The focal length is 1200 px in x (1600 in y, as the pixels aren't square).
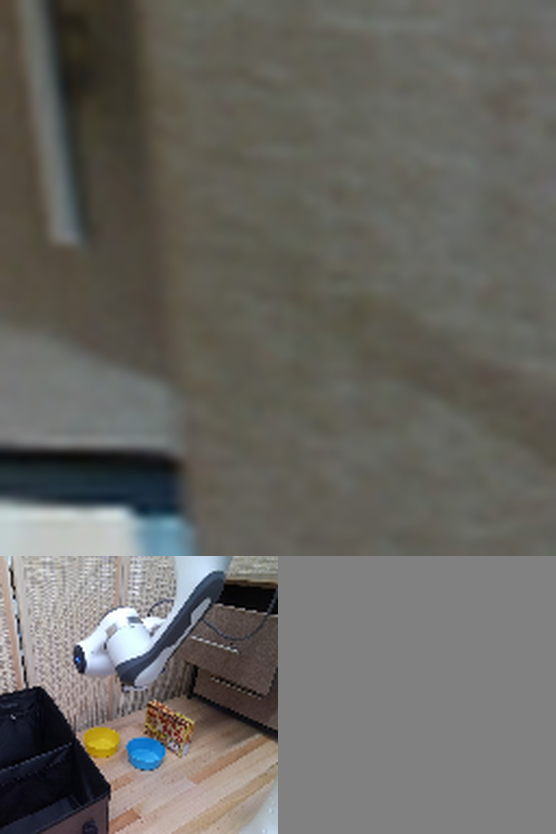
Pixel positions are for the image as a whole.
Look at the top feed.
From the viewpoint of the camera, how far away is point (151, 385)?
47.9 centimetres

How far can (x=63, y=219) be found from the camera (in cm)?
43.4

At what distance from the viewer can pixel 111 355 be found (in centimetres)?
47.6

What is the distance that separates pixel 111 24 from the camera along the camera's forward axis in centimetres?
42.0

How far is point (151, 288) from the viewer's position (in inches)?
18.01

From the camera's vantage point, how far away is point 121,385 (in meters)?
0.487

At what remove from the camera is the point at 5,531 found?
65.1 centimetres

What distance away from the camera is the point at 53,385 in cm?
49.0

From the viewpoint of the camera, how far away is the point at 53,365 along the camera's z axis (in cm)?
48.8
